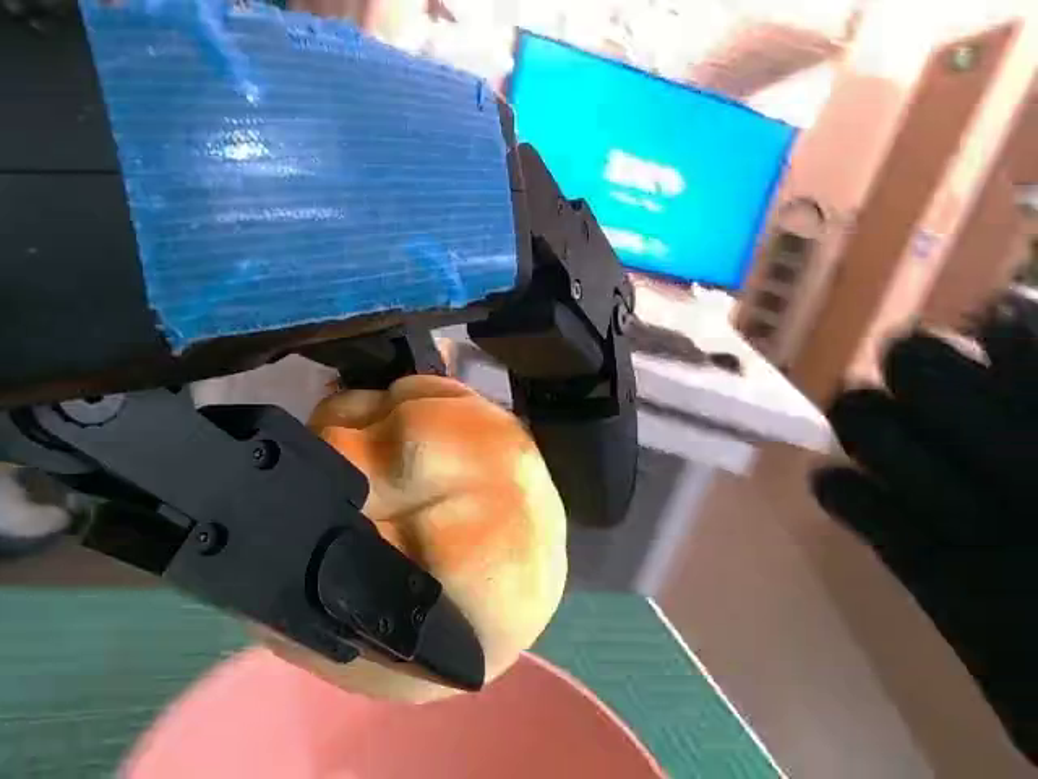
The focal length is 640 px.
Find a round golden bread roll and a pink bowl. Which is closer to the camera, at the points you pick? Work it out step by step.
Round golden bread roll: pixel (463, 499), depth ≈ 13.1 cm
Pink bowl: pixel (257, 718), depth ≈ 24.6 cm
Compare the depths: 13.1 < 24.6
Answer: round golden bread roll
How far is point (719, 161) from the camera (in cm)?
121.1
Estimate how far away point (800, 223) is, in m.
4.382
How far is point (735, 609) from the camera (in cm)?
193.7
